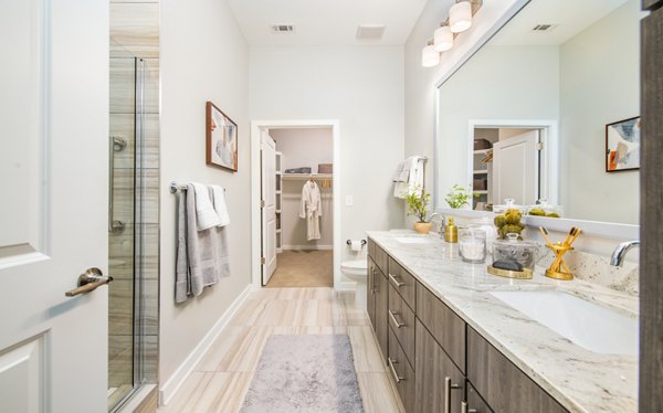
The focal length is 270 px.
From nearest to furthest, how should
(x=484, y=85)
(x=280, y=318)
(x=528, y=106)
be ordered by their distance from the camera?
(x=528, y=106) → (x=484, y=85) → (x=280, y=318)

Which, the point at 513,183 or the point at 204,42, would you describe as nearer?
the point at 513,183

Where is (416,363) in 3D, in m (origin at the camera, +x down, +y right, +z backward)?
(0.65, 0.35, -1.10)

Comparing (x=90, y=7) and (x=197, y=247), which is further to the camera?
(x=197, y=247)

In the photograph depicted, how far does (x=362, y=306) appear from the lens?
2.61m

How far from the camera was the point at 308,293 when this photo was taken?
3068mm

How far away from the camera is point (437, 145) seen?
2.21 meters

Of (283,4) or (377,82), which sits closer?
(283,4)

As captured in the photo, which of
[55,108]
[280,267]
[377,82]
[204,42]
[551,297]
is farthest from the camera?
[280,267]

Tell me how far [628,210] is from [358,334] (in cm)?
181

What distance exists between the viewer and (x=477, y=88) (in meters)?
1.62

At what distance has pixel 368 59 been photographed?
3.11 meters

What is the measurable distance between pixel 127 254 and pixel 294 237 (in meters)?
4.20

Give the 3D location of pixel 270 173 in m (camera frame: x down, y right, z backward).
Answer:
(-0.44, -0.83, -3.60)

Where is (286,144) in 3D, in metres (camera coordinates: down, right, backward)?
(-1.30, -0.93, -5.56)

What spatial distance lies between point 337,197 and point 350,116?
96 cm

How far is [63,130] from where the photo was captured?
0.67 metres

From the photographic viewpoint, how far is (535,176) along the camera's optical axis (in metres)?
1.21

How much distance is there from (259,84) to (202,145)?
1.57 metres

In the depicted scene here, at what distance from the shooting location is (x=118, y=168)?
4.39 ft

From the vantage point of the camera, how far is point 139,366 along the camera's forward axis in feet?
4.56

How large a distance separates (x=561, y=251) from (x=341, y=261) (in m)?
2.32

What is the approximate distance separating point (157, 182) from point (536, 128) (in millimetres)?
1833
